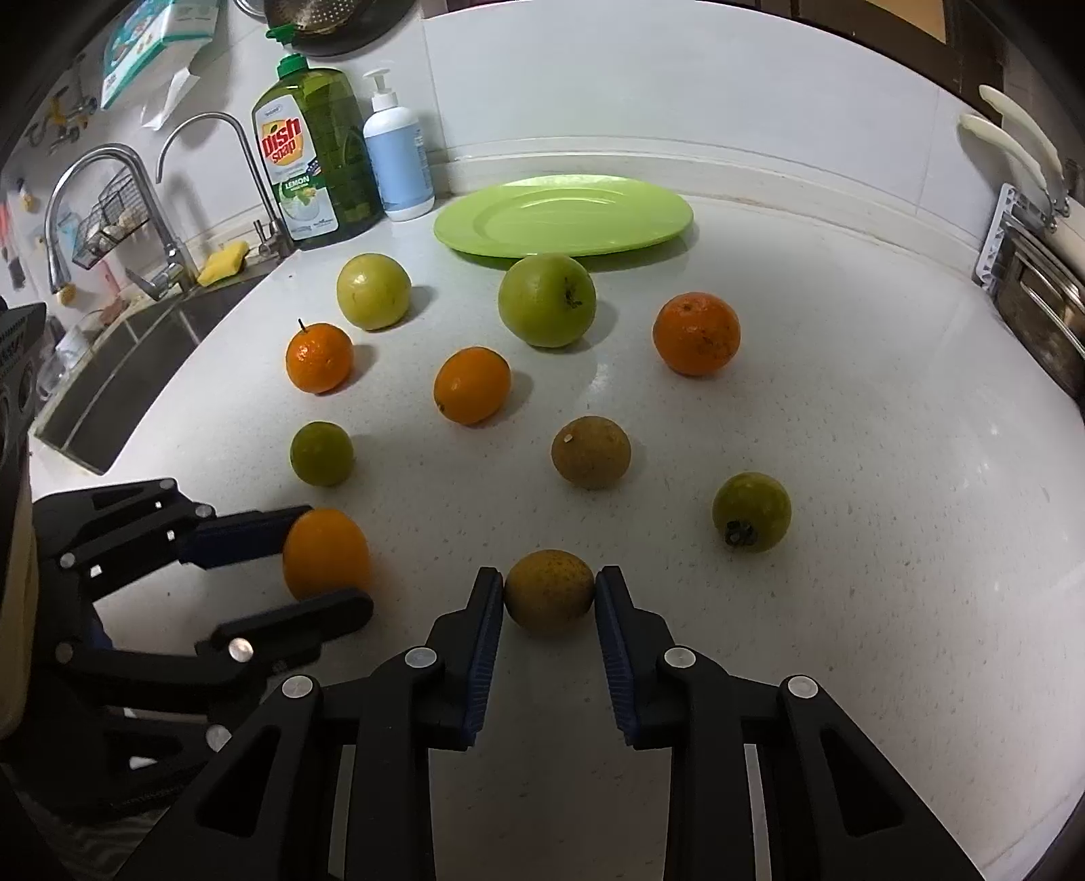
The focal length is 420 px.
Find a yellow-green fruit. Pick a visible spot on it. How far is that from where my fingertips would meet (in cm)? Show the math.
Where the fingertips would meet: pixel (551, 581), depth ≈ 12.9 cm
Yellow-green fruit: pixel (551, 585), depth ≈ 11.4 cm
Forward = object depth − fingertip depth = 11.4 − 12.9 = -1.5 cm
Right of the fingertips ≈ 0.0 cm
Down from the fingertips ≈ -0.3 cm
Total distance = √(forward² + right² + down²) = √((-1.5)² + 0.0² + (-0.3)²) = 1.5 cm
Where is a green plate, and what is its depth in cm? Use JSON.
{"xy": [578, 215], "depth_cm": 32.4}
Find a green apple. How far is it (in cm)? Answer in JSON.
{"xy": [548, 295], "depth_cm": 18.1}
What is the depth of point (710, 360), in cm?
17.5
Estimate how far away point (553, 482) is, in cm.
16.4
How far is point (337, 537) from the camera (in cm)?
12.5
